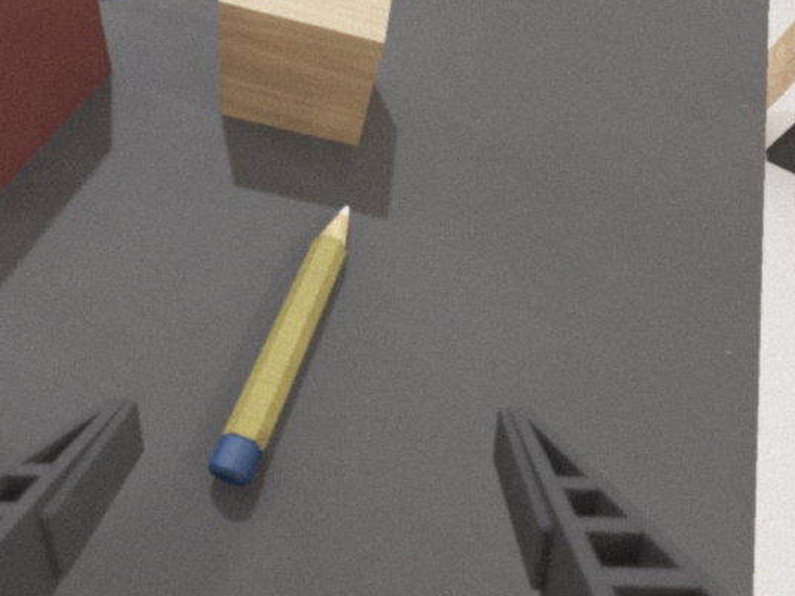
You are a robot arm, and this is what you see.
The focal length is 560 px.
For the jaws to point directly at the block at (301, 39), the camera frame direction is up.
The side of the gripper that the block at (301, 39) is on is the left.
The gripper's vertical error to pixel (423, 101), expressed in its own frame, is 5.1 centimeters up.
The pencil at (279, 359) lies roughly 4.1 centimeters from the fingertips.
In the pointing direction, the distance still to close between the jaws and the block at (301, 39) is 9.9 centimeters.
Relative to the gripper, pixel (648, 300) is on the right.
